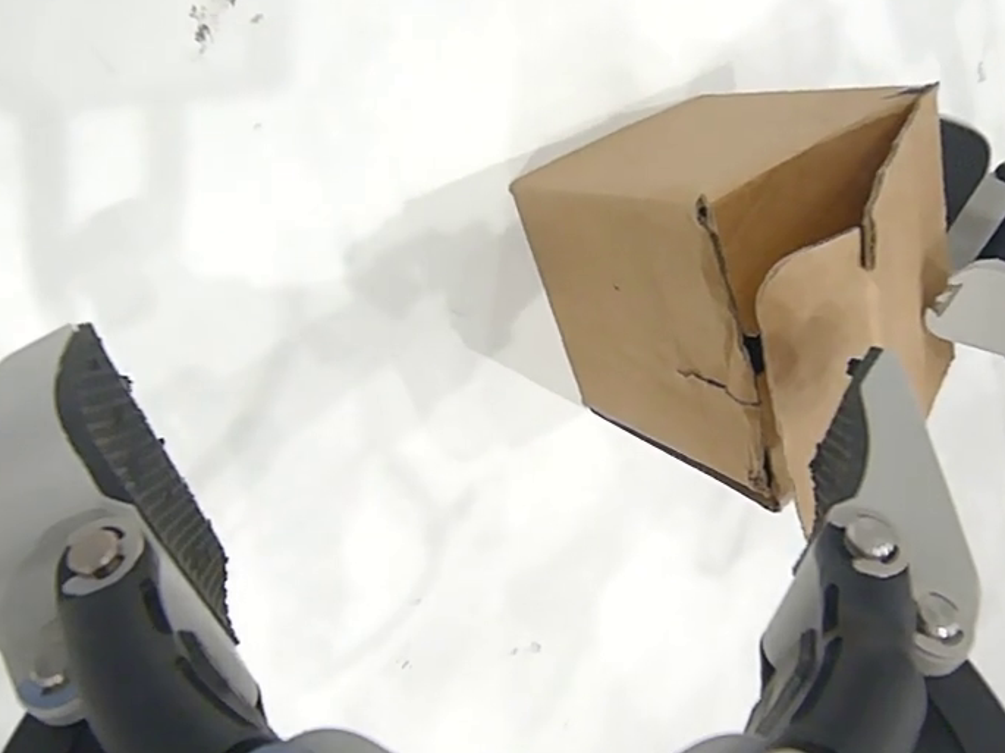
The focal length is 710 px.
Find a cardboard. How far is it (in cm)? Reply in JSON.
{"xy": [725, 248], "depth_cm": 14.2}
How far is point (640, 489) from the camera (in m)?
0.26
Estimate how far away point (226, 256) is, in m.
0.17
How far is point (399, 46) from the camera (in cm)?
18.1
